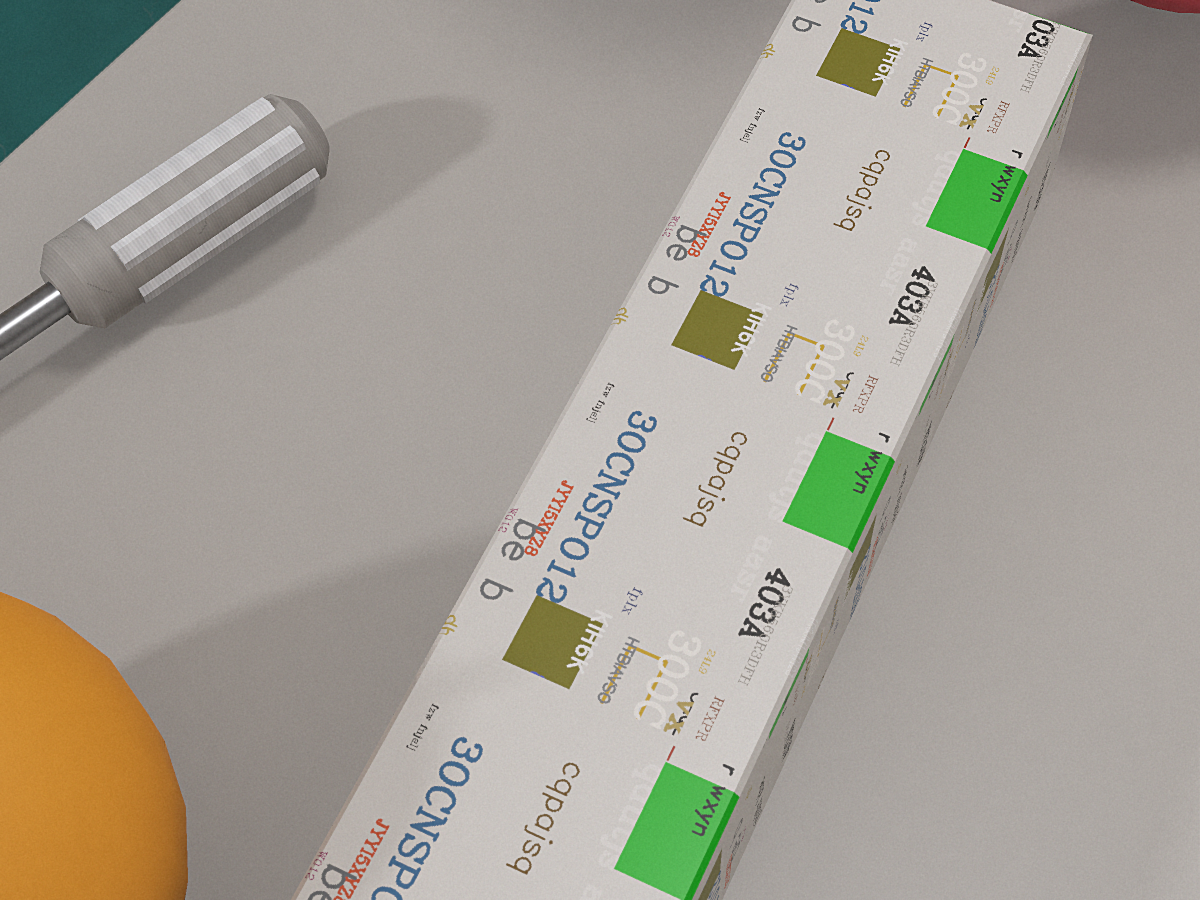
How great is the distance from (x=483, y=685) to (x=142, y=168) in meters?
0.132

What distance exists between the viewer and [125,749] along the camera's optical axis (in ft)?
0.797

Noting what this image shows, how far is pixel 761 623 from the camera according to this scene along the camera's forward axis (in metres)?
0.261

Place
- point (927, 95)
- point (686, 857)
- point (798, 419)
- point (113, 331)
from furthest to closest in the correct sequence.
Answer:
point (113, 331) > point (927, 95) > point (798, 419) > point (686, 857)

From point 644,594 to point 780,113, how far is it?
8.0 centimetres

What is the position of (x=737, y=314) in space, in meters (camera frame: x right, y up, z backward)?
(0.019, 0.019, -0.283)

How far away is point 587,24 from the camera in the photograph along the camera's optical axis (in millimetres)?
357

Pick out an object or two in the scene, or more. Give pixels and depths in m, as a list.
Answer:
- screwdriver (173, 219): 0.320 m

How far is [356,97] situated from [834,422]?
12.0cm

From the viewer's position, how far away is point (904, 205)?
0.291m

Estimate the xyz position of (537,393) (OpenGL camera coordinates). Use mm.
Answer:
(-10, 9, -321)

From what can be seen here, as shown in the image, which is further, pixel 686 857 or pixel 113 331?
pixel 113 331

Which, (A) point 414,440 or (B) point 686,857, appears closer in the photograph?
(B) point 686,857

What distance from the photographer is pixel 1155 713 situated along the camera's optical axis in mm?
293

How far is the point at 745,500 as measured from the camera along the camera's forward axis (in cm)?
26.9

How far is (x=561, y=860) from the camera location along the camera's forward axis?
0.246 m

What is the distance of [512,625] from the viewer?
26.1 cm
